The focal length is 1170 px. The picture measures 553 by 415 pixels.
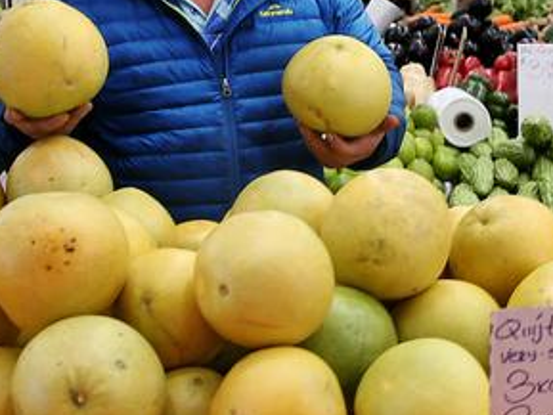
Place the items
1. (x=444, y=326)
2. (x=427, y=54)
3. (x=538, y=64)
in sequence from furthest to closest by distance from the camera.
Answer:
(x=427, y=54) > (x=538, y=64) > (x=444, y=326)

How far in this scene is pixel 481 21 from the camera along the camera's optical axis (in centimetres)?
565

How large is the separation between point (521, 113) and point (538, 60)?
0.18 m

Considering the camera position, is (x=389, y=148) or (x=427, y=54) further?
(x=427, y=54)

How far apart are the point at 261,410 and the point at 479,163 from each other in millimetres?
2391

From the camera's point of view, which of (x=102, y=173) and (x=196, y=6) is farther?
(x=196, y=6)

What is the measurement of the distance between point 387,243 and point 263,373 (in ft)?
0.84

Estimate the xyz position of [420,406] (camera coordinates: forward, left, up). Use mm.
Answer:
(1331, -162, -223)

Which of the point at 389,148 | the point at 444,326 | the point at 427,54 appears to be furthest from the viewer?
the point at 427,54

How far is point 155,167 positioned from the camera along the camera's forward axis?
250cm

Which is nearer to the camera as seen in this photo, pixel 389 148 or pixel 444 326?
pixel 444 326

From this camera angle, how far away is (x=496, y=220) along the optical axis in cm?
163

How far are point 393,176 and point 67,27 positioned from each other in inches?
25.6

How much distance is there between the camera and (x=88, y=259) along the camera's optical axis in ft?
4.63

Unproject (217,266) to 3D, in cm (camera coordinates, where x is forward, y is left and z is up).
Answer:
(139, 7, -7)

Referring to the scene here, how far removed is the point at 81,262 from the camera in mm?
1403

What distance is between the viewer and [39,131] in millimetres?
1943

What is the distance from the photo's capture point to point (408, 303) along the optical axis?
1569mm

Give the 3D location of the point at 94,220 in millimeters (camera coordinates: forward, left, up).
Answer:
(1434, 221, -16)

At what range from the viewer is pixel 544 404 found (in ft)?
4.10

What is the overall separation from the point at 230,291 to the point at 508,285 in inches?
17.9

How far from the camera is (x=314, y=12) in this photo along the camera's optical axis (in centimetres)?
257

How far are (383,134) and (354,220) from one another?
2.46 ft
